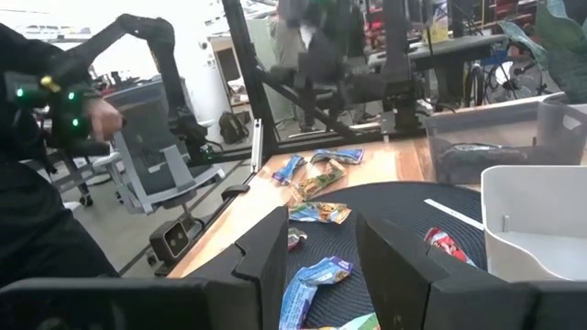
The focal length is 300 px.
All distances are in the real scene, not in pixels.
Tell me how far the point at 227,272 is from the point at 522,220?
39.0 centimetres

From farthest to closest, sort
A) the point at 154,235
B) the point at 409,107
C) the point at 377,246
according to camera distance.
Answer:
1. the point at 409,107
2. the point at 154,235
3. the point at 377,246

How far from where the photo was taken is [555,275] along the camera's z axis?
214mm

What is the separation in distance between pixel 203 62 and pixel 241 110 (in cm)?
97.0

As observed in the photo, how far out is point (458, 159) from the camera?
1.524 feet

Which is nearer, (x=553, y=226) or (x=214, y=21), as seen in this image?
(x=553, y=226)

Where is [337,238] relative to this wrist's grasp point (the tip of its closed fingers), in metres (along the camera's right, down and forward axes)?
(0.050, 0.080, 0.302)

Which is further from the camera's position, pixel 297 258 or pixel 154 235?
pixel 154 235

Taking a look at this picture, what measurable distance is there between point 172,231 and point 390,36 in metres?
0.569

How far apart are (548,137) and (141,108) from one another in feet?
5.661

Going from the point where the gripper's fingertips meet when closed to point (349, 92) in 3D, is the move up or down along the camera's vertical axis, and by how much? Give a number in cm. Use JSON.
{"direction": "up", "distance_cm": 13.8}

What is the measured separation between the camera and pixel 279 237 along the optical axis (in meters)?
0.080

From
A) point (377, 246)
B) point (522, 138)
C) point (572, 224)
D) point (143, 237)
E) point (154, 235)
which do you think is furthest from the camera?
point (143, 237)

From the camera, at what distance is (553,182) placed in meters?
0.309

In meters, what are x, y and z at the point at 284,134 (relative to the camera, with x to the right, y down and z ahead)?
(-0.026, -0.093, 0.846)

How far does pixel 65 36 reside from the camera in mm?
3394

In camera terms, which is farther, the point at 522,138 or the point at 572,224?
the point at 522,138

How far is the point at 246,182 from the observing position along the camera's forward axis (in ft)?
2.266

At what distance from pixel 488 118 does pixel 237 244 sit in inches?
30.42

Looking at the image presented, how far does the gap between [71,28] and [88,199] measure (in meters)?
2.000

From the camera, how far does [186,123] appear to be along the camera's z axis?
33.63 inches

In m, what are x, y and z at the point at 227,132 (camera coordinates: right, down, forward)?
(-1.056, -0.549, 4.711)

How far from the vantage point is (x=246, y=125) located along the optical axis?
4.977 metres

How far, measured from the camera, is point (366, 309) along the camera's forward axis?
0.296 meters

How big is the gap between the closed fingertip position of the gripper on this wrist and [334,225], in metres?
0.345

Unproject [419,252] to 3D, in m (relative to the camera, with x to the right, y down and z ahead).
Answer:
(0.030, 0.020, 0.070)

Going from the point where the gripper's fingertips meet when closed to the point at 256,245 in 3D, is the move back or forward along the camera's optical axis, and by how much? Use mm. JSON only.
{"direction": "back", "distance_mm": 36}
